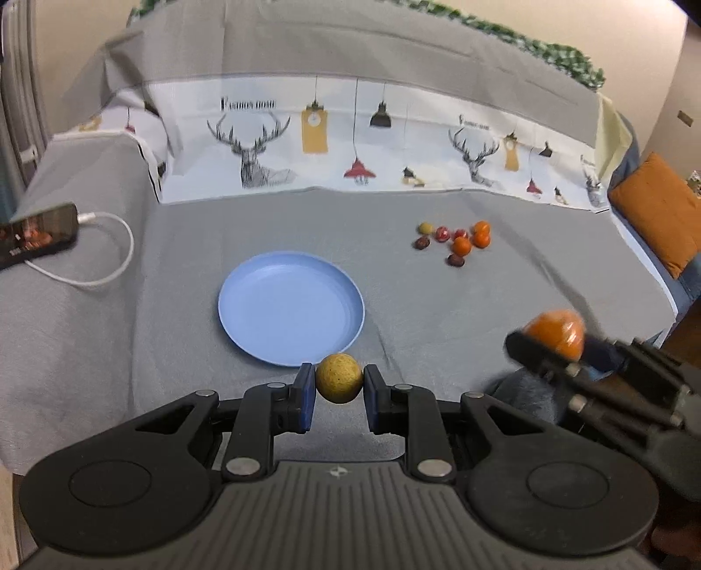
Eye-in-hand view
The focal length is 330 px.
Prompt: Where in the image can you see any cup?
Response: Not in frame

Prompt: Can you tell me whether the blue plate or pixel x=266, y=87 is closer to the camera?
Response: blue plate

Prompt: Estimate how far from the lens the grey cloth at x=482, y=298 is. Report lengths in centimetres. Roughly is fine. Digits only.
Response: 54

